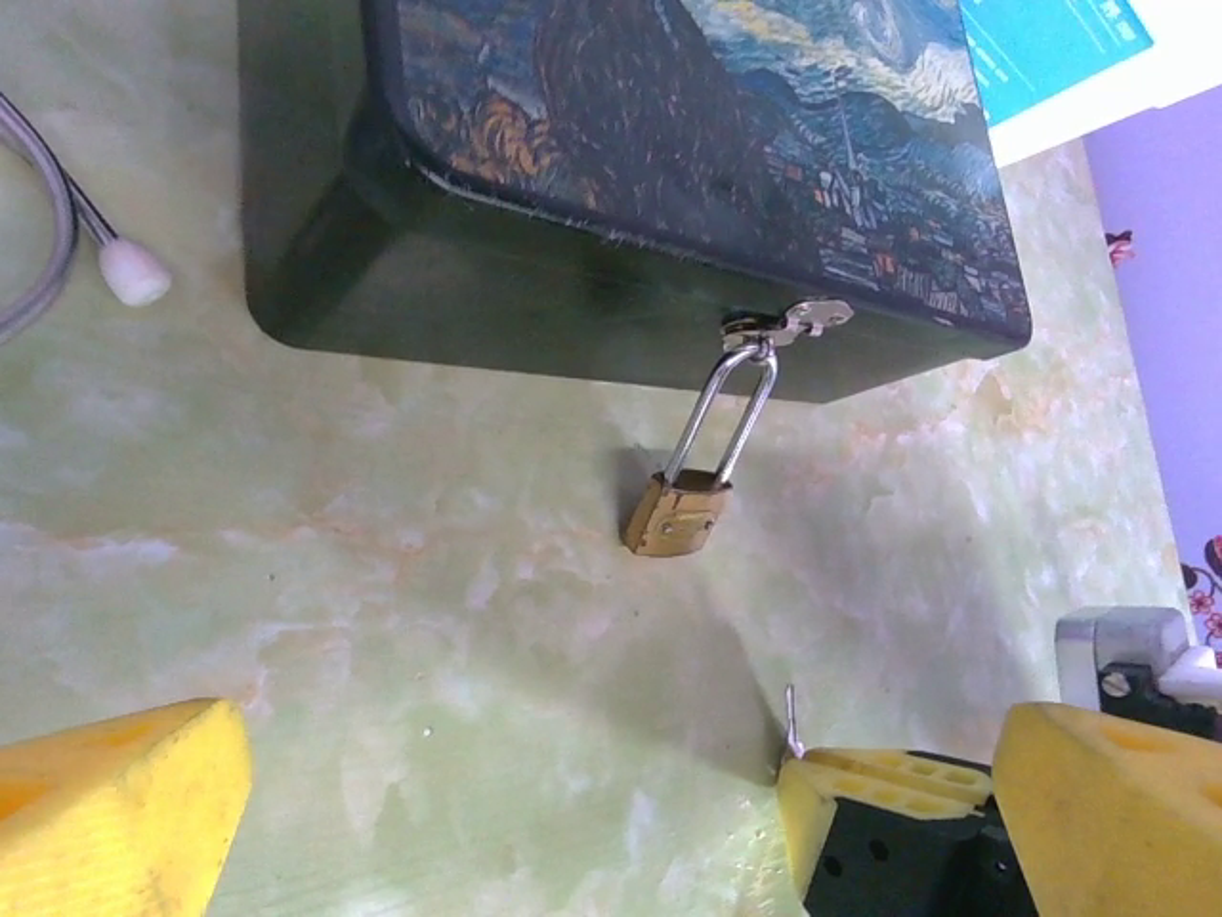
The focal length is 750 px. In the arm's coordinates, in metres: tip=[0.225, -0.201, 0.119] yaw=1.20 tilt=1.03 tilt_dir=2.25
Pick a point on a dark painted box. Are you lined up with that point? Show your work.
Dark painted box: at (527, 186)
Spot straight below the gripper: (328, 695)
Error right in the picture: about -0.007 m (measured parallel to the ground, though from here the point appears right of the landing spot)
Error up in the picture: about 0.085 m
Picture right, in the arm's axes = (cos(yaw), sin(yaw)) = (cos(1.20), sin(1.20)) = (0.362, 0.932)
Picture up, in the arm's axes = (-sin(yaw), cos(yaw)) = (-0.932, 0.362)
Move = error right * picture right + error up * picture up = -0.007 * (0.362, 0.932) + 0.085 * (-0.932, 0.362) = (-0.082, 0.024) m
Target = tip + move = (0.225, -0.201) + (-0.082, 0.024) = (0.143, -0.177) m
Length of the move = sqrt((-0.082)^2 + 0.024^2) = 0.085 m
Lined up (within 0.02 m)? 0.085 >= 0.02, so no
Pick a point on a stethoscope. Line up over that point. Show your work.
Stethoscope: at (138, 277)
Spot straight below the gripper: (328, 695)
Error right in the picture: about -0.056 m
Error up in the picture: about 0.083 m
Picture right, in the arm's axes = (cos(yaw), sin(yaw)) = (cos(1.20), sin(1.20)) = (0.362, 0.932)
Picture up, in the arm's axes = (-sin(yaw), cos(yaw)) = (-0.932, 0.362)
Move = error right * picture right + error up * picture up = -0.056 * (0.362, 0.932) + 0.083 * (-0.932, 0.362) = (-0.098, -0.022) m
Target = tip + move = (0.225, -0.201) + (-0.098, -0.022) = (0.127, -0.223) m
Length of the move = sqrt((-0.098)^2 + (-0.022)^2) = 0.100 m
Already lined up (within 0.02 m)? 0.100 >= 0.02, so no
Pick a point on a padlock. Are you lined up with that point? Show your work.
Padlock: at (676, 514)
Spot straight below the gripper: (328, 695)
Error right in the picture: about 0.091 m
Error up in the picture: about 0.055 m
Picture right, in the arm's axes = (cos(yaw), sin(yaw)) = (cos(1.20), sin(1.20)) = (0.362, 0.932)
Picture up, in the arm's axes = (-sin(yaw), cos(yaw)) = (-0.932, 0.362)
Move = error right * picture right + error up * picture up = 0.091 * (0.362, 0.932) + 0.055 * (-0.932, 0.362) = (-0.018, 0.105) m
Target = tip + move = (0.225, -0.201) + (-0.018, 0.105) = (0.207, -0.096) m
Length of the move = sqrt((-0.018)^2 + 0.105^2) = 0.107 m
Lined up (within 0.02 m)? 0.107 >= 0.02, so no
